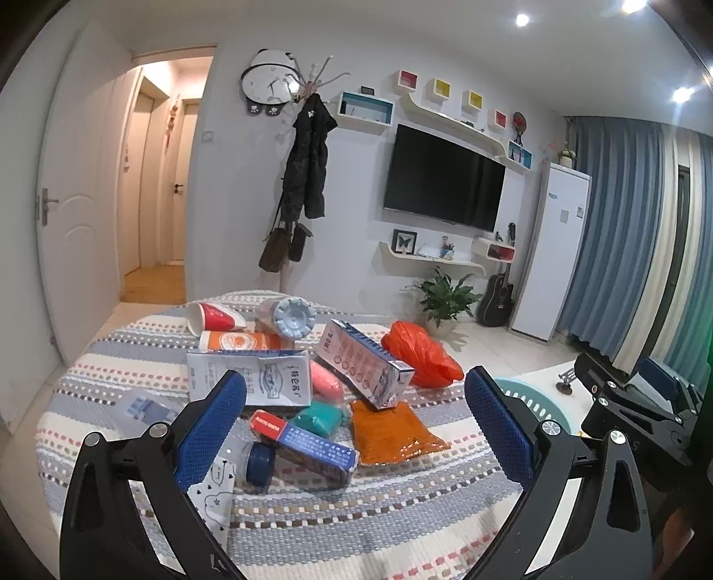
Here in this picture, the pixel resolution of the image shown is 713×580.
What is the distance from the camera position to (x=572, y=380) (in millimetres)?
884

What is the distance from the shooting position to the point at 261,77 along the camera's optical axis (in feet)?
4.25

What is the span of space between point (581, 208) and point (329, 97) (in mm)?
2384

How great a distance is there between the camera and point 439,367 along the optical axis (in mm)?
337

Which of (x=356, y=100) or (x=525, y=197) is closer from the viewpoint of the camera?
(x=356, y=100)

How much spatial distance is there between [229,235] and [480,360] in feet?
6.65

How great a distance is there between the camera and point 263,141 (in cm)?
151.5

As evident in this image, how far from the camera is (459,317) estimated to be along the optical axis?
252.3cm

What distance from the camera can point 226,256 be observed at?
1.72m

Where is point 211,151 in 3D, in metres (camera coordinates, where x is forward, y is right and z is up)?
(1.433, -0.952, 0.941)

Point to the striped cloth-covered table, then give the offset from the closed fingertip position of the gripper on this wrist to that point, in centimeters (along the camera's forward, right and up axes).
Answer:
(312, 526), offset (3.2, -3.6, -15.4)

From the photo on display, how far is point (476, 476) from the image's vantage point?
230mm

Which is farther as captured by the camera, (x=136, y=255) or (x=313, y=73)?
(x=136, y=255)

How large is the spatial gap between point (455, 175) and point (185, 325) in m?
2.12

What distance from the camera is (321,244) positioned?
1893 mm

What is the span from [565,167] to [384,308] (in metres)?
2.24

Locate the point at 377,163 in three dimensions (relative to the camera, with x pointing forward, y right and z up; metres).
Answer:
(1.787, 0.150, 0.937)

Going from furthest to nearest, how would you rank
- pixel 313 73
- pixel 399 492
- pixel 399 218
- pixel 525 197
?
pixel 525 197 > pixel 399 218 > pixel 313 73 > pixel 399 492
